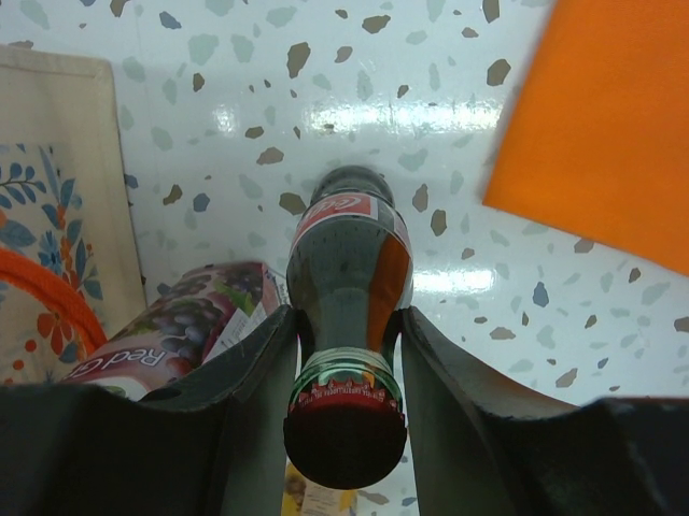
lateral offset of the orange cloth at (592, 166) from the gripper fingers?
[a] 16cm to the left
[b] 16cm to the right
[b] 16cm to the right
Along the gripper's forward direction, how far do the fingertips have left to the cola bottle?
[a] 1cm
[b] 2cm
[b] 2cm
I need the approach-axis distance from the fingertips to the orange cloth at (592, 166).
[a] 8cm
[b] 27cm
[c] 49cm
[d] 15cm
[d] 15cm
